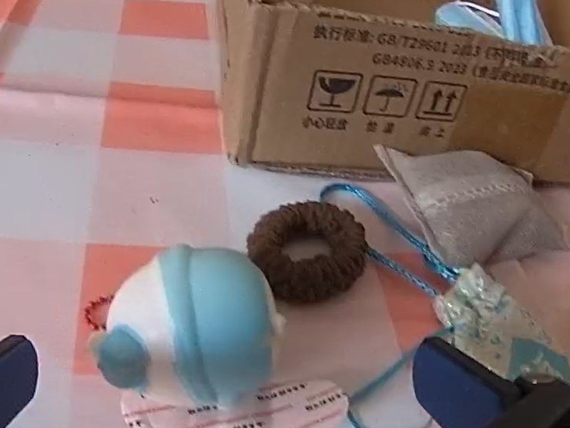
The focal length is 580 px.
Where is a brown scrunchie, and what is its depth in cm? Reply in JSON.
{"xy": [309, 280], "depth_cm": 19.8}
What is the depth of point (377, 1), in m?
0.410
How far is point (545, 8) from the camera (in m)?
0.378
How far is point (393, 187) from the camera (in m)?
0.260
